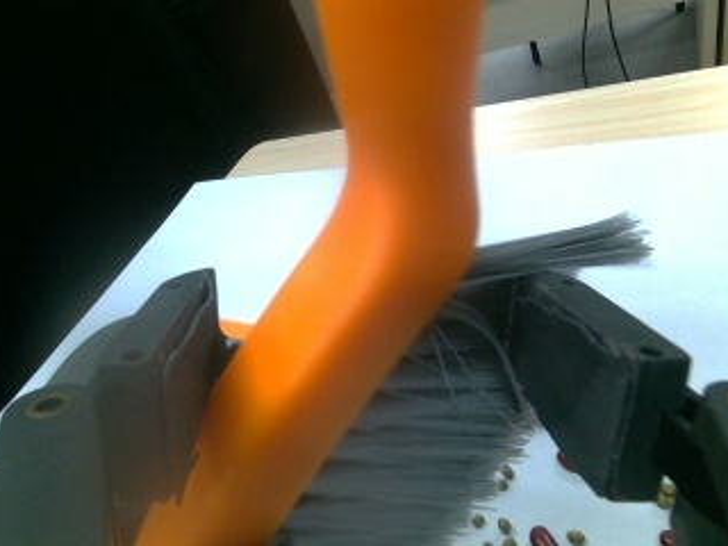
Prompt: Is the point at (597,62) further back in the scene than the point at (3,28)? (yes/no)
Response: Yes.

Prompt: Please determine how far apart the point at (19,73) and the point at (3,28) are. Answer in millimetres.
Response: ~72 mm.

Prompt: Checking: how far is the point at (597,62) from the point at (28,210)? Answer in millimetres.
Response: ~1512 mm.

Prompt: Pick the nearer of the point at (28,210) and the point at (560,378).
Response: The point at (560,378).

